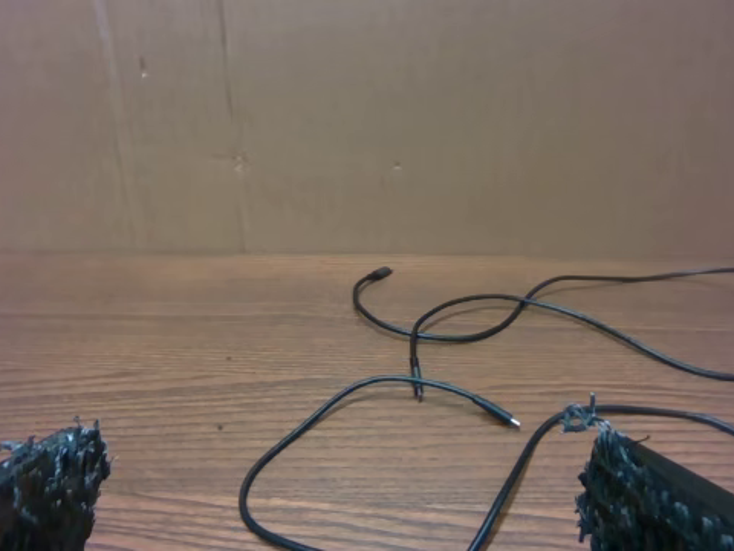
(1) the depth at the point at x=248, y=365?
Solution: 0.425 meters
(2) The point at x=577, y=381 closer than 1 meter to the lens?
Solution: yes
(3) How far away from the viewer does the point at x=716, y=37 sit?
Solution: 0.522 meters
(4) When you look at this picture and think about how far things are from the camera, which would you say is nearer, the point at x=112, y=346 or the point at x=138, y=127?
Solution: the point at x=112, y=346
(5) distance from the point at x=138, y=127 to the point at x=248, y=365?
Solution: 0.344 meters
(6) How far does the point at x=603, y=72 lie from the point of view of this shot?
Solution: 0.541 meters
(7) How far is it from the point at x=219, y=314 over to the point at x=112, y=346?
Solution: 0.103 meters
